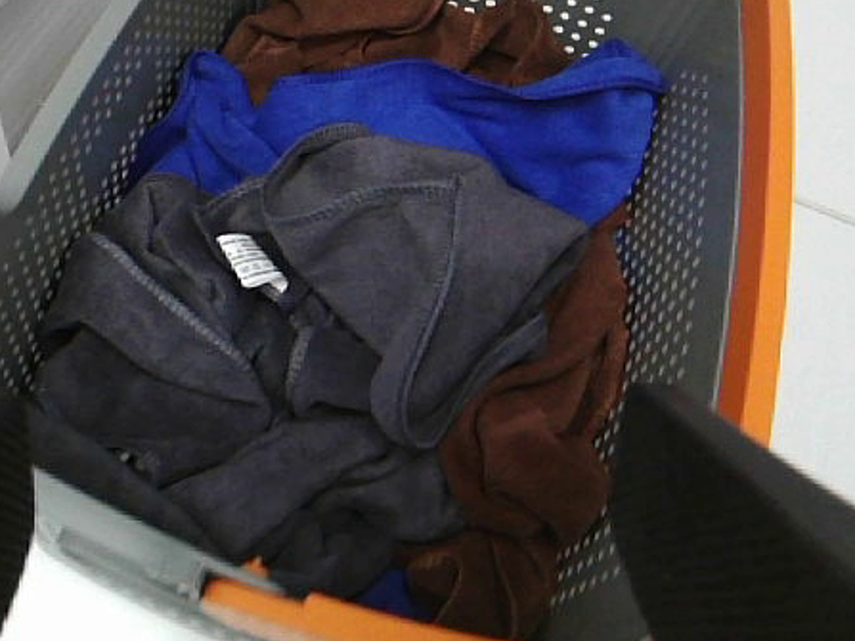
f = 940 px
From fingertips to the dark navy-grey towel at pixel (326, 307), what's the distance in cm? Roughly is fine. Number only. 30
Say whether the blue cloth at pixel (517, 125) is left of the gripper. no
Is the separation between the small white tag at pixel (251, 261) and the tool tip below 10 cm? no
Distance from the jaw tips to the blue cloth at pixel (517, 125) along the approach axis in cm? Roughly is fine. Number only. 39
